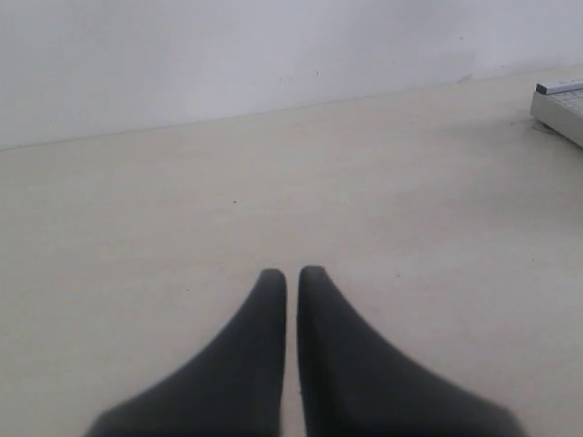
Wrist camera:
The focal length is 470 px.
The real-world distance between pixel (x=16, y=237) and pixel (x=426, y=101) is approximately 522mm.
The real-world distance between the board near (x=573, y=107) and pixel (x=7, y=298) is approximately 583mm.
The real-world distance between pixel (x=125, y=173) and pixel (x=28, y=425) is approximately 310mm.
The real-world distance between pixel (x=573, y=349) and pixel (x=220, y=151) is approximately 413mm.
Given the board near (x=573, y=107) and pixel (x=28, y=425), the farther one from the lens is the board near (x=573, y=107).
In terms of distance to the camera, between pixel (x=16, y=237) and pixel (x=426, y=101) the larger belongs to pixel (x=426, y=101).
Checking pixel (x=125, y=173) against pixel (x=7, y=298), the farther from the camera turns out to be pixel (x=125, y=173).
